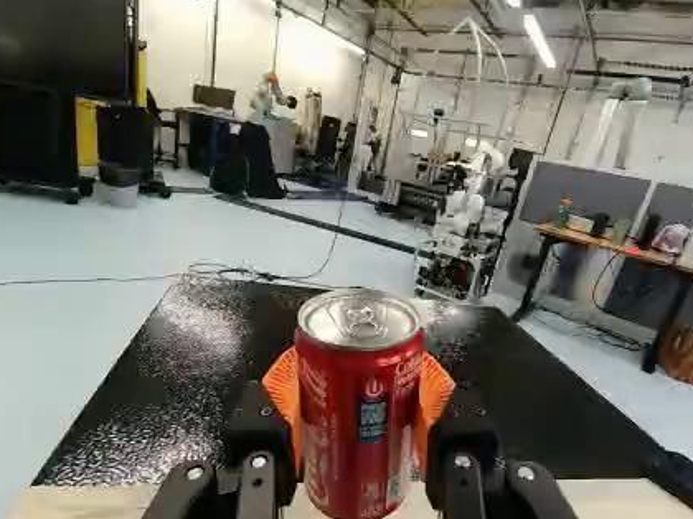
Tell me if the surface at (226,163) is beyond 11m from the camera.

No

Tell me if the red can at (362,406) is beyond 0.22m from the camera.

No

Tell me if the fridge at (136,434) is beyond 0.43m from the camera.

No

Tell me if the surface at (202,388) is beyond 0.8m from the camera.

No

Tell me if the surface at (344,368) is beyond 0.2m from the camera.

No

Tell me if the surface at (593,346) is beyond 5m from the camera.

No

